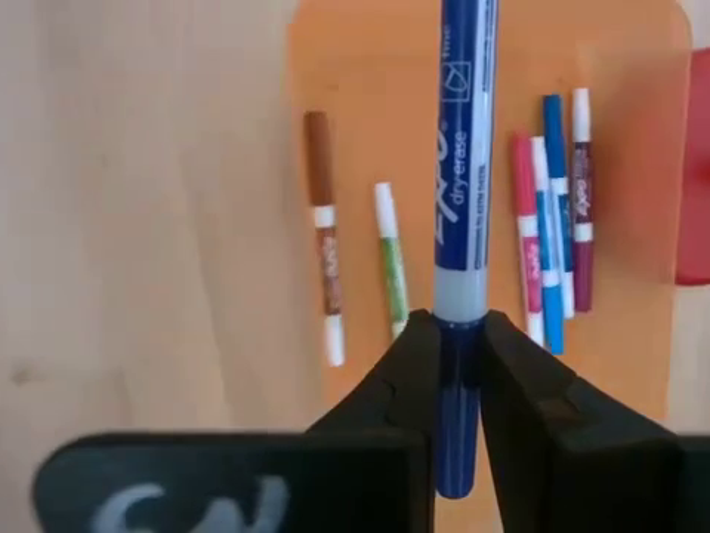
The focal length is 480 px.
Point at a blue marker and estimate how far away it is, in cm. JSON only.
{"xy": [466, 49], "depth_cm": 8.2}
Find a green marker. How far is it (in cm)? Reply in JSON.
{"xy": [382, 190], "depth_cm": 25.9}
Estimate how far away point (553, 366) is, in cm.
7.9
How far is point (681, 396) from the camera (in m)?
0.36
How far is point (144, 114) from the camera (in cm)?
22.6
